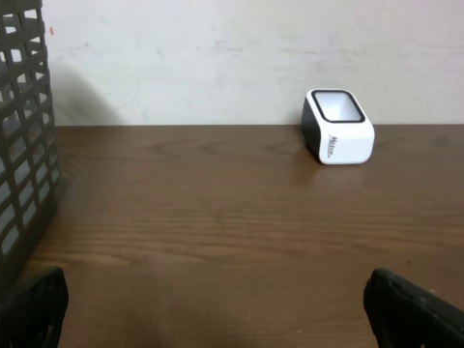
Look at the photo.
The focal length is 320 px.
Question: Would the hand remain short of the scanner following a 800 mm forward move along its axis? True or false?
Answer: false

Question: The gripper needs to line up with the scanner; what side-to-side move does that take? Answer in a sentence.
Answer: The lateral shift required before the jaws line up with the scanner is 188 mm right.

